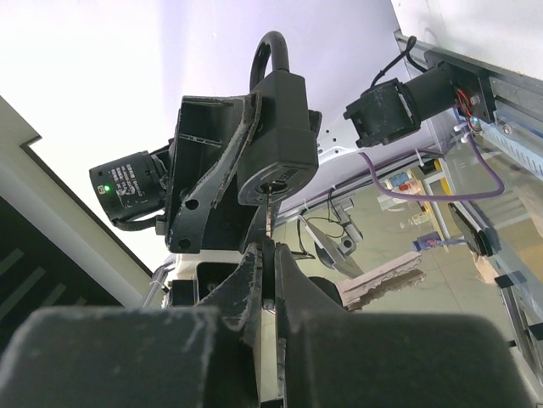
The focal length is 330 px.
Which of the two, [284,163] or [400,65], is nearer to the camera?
[284,163]

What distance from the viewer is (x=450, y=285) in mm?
2647

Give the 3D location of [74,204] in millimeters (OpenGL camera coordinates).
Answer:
(-1288, 13, -2123)

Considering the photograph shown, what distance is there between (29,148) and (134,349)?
254.4 centimetres

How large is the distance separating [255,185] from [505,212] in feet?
1.974

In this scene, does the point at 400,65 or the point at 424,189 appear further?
the point at 424,189

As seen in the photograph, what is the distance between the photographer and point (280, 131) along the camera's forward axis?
141mm

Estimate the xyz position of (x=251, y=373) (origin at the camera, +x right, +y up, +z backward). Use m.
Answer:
(-0.004, -0.031, -0.061)

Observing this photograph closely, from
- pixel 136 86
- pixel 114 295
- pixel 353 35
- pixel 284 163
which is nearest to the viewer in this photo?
pixel 284 163

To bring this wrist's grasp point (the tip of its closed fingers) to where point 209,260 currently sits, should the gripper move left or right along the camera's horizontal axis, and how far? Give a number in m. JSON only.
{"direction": "left", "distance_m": 0.046}

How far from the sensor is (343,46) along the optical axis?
73.5 centimetres

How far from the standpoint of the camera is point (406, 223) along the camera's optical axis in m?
2.513

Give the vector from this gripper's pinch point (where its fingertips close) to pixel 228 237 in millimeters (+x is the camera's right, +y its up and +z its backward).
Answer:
(-31, -5, -93)

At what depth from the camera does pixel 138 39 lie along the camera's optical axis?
0.751m

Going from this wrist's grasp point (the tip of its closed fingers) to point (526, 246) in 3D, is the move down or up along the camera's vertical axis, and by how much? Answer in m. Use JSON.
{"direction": "down", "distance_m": 0.054}

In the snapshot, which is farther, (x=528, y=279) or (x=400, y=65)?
(x=400, y=65)

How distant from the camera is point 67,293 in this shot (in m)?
1.939

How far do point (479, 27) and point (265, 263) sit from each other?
36.9 cm

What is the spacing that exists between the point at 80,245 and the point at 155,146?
149.6 centimetres

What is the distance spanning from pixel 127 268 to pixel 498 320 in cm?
256.7

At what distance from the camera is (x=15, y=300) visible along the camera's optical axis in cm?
172.2

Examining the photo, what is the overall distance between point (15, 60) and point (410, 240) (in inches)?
96.49

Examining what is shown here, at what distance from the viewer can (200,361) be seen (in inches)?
1.21

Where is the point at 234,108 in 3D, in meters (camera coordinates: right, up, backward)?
(-0.019, 0.048, -0.162)

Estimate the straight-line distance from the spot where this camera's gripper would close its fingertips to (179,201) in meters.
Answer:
0.093

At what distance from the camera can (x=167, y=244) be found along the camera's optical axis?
21.8 centimetres

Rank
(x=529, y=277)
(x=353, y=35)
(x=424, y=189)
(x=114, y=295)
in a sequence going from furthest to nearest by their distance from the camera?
(x=114, y=295) → (x=424, y=189) → (x=353, y=35) → (x=529, y=277)
